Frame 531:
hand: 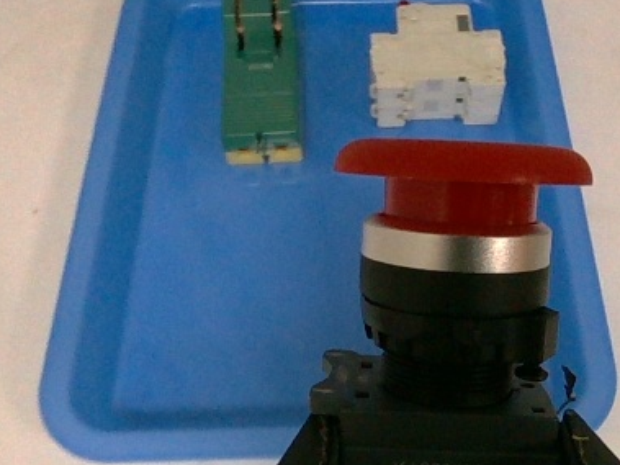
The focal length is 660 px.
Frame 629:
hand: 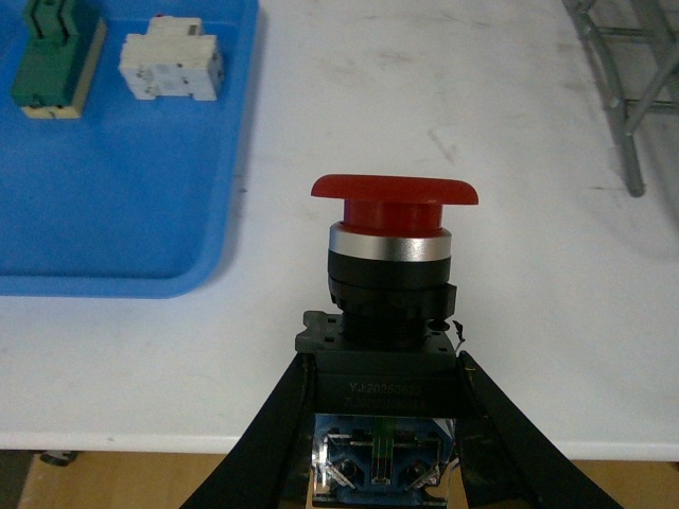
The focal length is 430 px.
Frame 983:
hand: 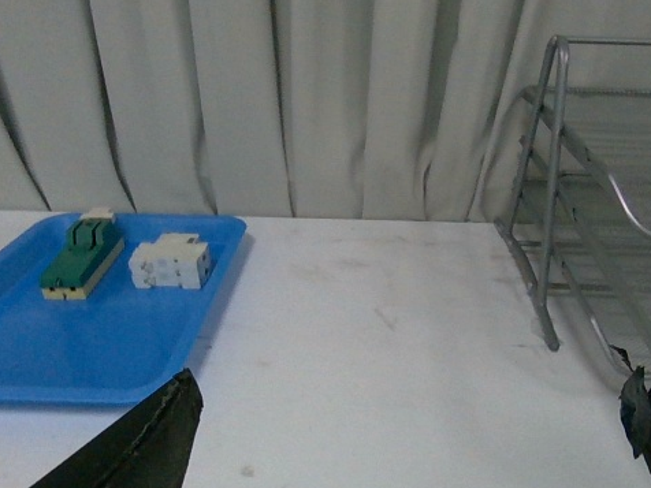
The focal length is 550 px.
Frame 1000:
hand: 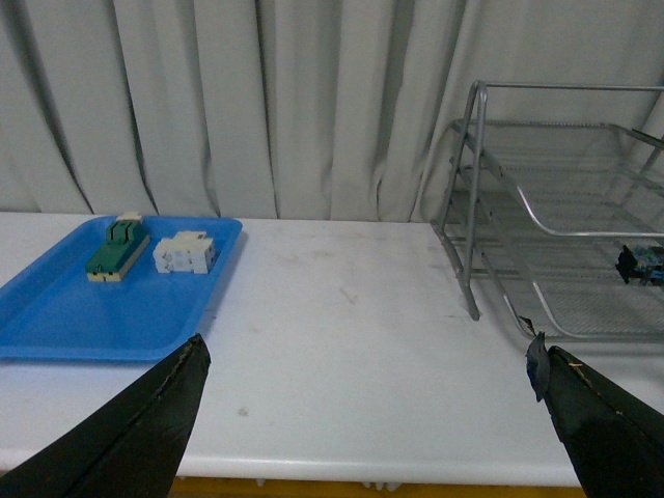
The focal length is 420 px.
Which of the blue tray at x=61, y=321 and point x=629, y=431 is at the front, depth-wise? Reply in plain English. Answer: Point x=629, y=431 is the nearer one.
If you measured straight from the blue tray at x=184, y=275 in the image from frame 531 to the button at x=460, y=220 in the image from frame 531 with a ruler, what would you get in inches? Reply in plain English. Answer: Around 11 inches.
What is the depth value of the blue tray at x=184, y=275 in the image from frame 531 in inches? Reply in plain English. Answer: About 14 inches from the camera.
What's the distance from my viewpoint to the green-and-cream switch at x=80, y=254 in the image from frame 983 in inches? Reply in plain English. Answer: It's roughly 26 inches from the lens.
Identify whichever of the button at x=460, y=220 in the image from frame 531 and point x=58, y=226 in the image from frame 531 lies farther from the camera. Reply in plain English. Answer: Point x=58, y=226 in the image from frame 531, I'd say.
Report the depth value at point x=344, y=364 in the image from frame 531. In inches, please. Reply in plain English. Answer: Around 4 inches.
